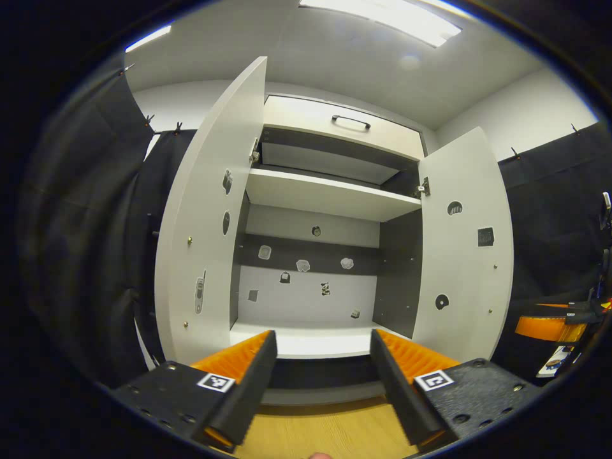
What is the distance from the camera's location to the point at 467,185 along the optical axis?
31.7cm

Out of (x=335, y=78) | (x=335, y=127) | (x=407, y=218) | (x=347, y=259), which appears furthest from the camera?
(x=335, y=78)

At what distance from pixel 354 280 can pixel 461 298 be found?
0.407m

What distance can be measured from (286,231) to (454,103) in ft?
7.186

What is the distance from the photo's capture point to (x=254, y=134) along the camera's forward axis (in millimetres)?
369

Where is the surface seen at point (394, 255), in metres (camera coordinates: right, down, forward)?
(0.277, 0.092, 0.590)

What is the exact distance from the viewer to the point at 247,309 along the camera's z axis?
60.9 centimetres

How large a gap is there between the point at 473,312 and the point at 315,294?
48.9 centimetres

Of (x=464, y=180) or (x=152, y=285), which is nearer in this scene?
(x=464, y=180)

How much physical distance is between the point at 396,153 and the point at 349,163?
16.9cm

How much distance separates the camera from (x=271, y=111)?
43.6cm

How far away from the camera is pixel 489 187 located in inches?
10.06

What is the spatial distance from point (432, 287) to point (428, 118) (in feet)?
7.370

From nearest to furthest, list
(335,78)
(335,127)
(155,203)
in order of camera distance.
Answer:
(335,127), (155,203), (335,78)

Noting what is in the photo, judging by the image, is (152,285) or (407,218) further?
(152,285)

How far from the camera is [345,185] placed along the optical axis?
421 millimetres

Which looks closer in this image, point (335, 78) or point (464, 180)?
point (464, 180)

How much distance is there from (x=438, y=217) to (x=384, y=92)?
187.4cm

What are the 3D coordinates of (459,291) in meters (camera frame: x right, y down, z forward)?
(0.304, 0.141, 0.303)

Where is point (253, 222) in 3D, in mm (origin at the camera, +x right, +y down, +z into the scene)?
(-167, -24, 632)

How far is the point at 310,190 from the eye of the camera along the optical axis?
0.461 meters

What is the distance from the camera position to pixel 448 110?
1.381 metres

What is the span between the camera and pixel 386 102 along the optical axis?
1600 mm
